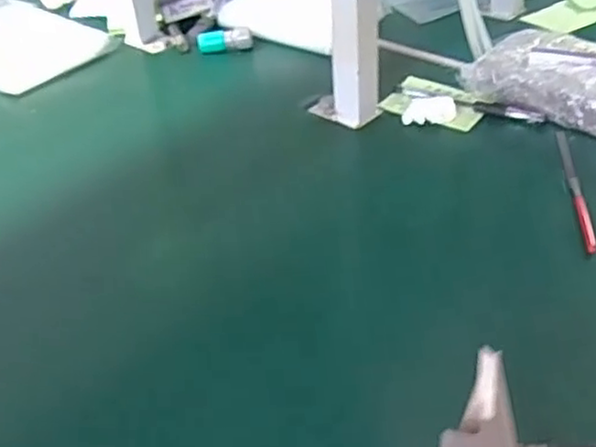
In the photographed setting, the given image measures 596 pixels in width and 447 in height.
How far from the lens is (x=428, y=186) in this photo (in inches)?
25.39

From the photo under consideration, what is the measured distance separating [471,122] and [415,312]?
19.6 cm

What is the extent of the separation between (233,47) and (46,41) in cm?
21.3

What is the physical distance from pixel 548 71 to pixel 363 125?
169 millimetres

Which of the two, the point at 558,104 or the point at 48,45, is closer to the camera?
the point at 558,104

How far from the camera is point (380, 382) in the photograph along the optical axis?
0.702 m

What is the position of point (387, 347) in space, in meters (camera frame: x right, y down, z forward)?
(0.091, 0.126, 0.699)

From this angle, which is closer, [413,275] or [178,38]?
[413,275]

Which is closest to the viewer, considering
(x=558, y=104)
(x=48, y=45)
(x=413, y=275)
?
(x=558, y=104)

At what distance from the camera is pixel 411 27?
0.785m

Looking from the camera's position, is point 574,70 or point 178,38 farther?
point 178,38

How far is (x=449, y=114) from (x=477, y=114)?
30 mm

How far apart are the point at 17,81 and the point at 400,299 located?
467mm

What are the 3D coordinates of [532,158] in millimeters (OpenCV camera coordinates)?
(206, -57, 609)

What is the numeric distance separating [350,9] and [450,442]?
0.481 metres

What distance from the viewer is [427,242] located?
2.191ft

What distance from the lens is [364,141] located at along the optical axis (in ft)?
2.114

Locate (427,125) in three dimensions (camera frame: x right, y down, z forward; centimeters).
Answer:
(11.7, -8.9, 62.4)

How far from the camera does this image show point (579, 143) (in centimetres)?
60.0

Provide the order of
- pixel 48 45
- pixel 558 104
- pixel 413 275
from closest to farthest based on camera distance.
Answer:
1. pixel 558 104
2. pixel 413 275
3. pixel 48 45

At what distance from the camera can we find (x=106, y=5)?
0.838 meters

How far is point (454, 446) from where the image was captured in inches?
5.69

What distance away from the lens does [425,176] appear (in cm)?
64.2
